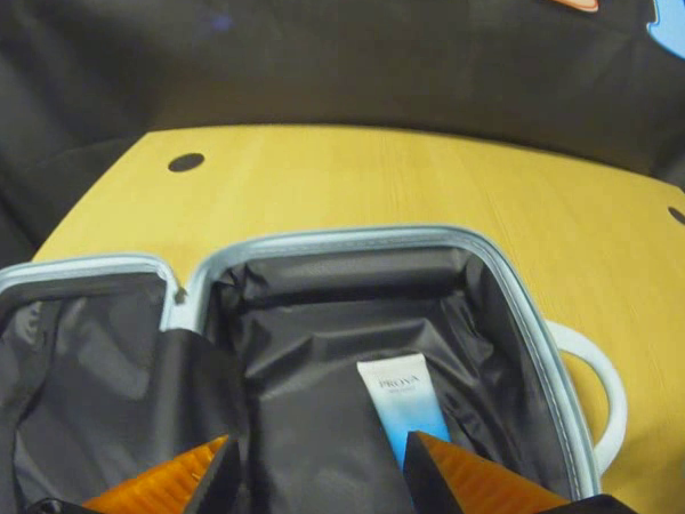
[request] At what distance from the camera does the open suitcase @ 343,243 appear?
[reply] 0.267 m
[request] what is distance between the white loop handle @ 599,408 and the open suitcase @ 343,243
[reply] 0.268 m
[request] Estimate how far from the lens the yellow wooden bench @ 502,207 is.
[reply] 0.416 m
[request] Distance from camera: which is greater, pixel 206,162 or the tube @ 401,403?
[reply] pixel 206,162
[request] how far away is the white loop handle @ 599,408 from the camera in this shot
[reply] 0.226 m
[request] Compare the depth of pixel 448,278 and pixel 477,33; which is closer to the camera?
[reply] pixel 448,278
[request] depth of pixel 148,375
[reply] 0.201 m
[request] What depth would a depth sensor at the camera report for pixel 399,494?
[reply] 0.188 m
